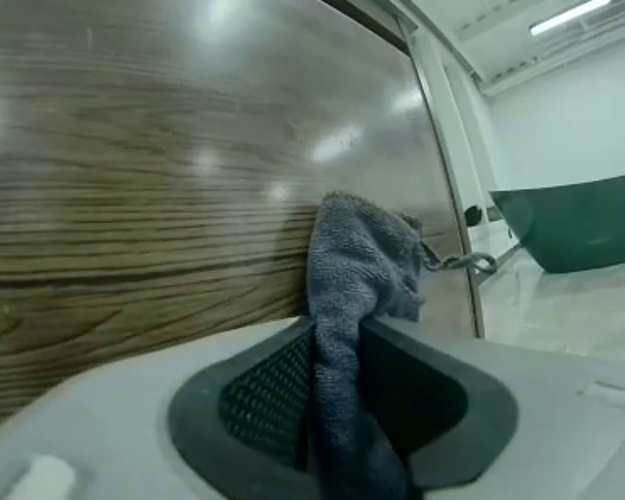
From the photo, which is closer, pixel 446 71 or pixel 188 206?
pixel 188 206

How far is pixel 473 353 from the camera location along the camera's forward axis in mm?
66

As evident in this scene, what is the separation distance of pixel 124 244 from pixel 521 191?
6.261ft

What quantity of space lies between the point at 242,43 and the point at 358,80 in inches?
3.70

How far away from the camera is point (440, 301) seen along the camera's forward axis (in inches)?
7.51

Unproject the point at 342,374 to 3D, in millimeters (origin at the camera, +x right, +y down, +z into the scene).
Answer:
(11, 50, 101)

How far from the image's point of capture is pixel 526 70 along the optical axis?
2.437 meters

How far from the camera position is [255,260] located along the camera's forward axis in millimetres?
105

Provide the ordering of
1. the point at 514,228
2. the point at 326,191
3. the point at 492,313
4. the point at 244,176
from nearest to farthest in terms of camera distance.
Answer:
the point at 244,176 < the point at 326,191 < the point at 492,313 < the point at 514,228

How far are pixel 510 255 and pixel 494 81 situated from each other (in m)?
2.847

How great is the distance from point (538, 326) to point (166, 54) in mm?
1258

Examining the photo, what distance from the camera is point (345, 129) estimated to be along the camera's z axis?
0.474ft

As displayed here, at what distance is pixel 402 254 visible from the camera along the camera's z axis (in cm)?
11.5

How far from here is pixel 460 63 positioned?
8.438ft

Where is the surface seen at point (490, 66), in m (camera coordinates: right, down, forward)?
(2.745, -2.679, 2.692)

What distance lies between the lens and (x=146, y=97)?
79 mm

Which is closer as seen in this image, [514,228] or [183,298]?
[183,298]

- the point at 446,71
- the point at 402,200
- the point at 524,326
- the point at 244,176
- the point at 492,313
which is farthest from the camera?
the point at 446,71

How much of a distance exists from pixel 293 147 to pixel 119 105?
3.13 inches

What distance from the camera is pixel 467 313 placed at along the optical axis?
0.724 feet

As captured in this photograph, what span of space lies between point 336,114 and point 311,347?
0.129 m

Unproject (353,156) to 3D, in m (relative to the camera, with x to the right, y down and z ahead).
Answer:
(0.025, -0.057, 0.147)

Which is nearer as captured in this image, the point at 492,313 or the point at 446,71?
the point at 492,313
